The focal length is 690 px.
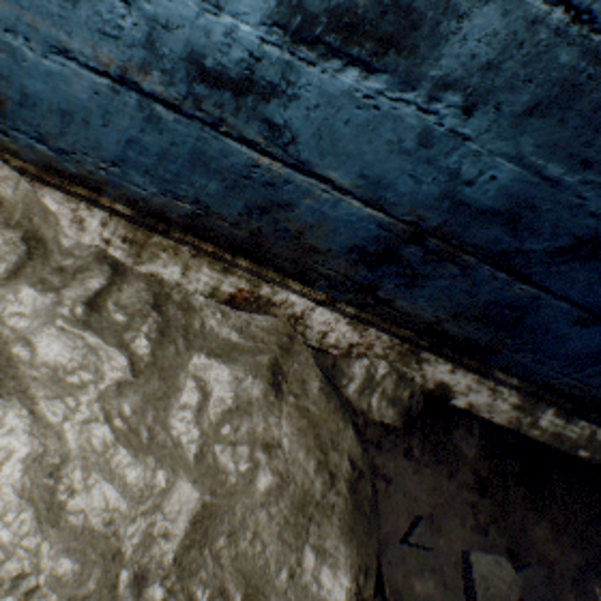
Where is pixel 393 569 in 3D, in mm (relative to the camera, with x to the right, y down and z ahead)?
(247, 702, 1955)

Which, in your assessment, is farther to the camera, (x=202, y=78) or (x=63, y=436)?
(x=63, y=436)

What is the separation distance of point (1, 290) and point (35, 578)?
0.65 m

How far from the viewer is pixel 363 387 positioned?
2.07 meters

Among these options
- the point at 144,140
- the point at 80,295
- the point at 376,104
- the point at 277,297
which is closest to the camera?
the point at 376,104

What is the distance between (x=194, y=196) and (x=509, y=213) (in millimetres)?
744

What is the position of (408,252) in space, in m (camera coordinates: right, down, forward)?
(0.26, -0.13, 1.68)

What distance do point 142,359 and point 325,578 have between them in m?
0.69

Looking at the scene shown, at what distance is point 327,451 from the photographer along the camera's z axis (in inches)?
73.1

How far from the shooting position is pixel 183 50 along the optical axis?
4.10 feet

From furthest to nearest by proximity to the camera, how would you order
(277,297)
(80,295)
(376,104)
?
(277,297), (80,295), (376,104)

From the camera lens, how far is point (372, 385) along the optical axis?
2.08m

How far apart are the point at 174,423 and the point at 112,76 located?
0.86m

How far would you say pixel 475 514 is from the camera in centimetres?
212

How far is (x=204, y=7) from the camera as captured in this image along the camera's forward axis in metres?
1.15

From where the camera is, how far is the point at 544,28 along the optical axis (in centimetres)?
104

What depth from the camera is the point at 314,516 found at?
1.79 m

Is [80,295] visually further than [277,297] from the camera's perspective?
No

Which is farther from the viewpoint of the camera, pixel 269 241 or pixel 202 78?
pixel 269 241

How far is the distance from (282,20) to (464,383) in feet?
4.42

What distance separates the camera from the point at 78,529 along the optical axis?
1.58 m

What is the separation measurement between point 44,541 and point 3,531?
3.4 inches

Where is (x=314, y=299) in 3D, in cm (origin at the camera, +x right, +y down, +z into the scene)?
(4, -2, 196)
